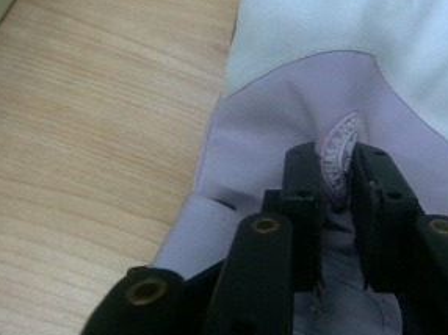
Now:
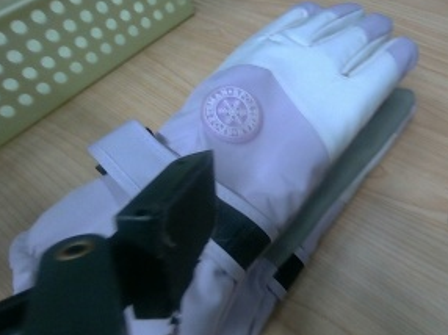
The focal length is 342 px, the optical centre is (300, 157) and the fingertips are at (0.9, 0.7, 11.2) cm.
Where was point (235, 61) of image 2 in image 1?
[308, 40]
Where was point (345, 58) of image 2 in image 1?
out of view
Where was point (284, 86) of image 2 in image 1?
[393, 84]
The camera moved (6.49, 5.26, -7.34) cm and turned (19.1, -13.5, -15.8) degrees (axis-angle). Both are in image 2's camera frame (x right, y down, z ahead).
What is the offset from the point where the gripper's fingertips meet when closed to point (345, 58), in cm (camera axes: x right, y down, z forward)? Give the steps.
In image 1: out of view, so can't triangulate
Estimated depth ≈ 18.7 cm
Right of the camera = (x − centre x) × depth / focal length = (345 − 300) × 18.7 / 342 = 2.5 cm
Down from the camera = (y − centre y) × depth / focal length = (58 − 157) × 18.7 / 342 = -5.4 cm
From the fingertips = (right, down, depth) − fingertips = (2.5, -5.4, 18.7) − (0.9, 0.7, 11.2) = (1.6, -6.1, 7.5) cm
Would the fingertips close on that exact spot? no
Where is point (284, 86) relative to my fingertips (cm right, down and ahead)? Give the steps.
In image 1: (393, 84)
Lens distortion: small
Corrected for the turn = (393, 84) rotated by (-19.1, 13.5, 15.8) degrees = (489, 240)
Disparity in x = 489 − 284 = 205 px
Pixels from centre = 489 − 300 = 189 px
Depth = (focal length × move right − pixels from centre × move ahead) / disparity = (342 × 6.49 − 189 × (-7.34)) / 205 = (2219.58 − (-1387.26)) / 205 = 3606.84 / 205 = 17.6 cm
Right of the camera = (x − centre x) × depth / focal length = (284 − 300) × 17.6 / 342 = -0.8 cm
Down from the camera = (y − centre y) × depth / focal length = (86 − 157) × 17.6 / 342 = -3.7 cm
From the fingertips = (right, down, depth) − fingertips = (-0.8, -3.7, 17.6) − (0.9, 0.7, 11.2) = (-1.7, -4.4, 6.4) cm
Would the fingertips close on that exact spot? no
